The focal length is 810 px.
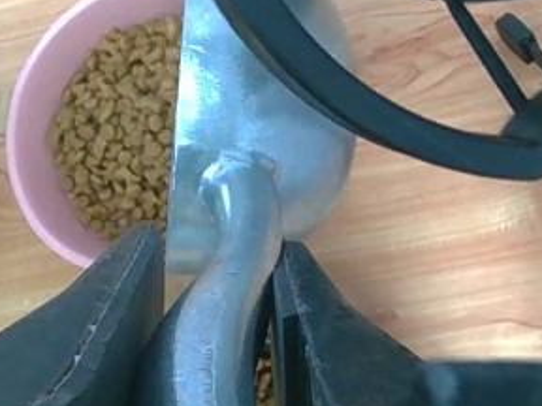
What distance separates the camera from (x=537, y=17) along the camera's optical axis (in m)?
0.337

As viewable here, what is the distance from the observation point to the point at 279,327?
106mm

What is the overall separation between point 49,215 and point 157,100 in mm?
66

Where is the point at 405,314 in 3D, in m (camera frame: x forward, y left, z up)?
(0.335, -0.055, -0.045)

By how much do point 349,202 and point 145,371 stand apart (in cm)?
25.0

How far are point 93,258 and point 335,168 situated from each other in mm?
180

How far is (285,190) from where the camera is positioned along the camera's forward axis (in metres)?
0.161

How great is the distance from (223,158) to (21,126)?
0.214 m

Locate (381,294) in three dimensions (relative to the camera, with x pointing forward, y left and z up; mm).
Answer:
(339, -45, -37)

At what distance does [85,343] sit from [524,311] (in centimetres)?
26.0

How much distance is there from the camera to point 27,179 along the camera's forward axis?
1.117ft

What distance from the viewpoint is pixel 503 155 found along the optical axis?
0.371 feet

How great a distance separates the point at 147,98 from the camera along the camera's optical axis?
1.113 ft

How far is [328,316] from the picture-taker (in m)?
0.102

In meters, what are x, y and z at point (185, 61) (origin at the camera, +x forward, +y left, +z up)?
(0.155, 0.017, 0.028)

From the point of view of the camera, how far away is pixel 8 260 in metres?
0.392

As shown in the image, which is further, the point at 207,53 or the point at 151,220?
the point at 151,220

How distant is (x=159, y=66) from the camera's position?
1.124 ft

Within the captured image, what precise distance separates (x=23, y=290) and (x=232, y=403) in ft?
1.021
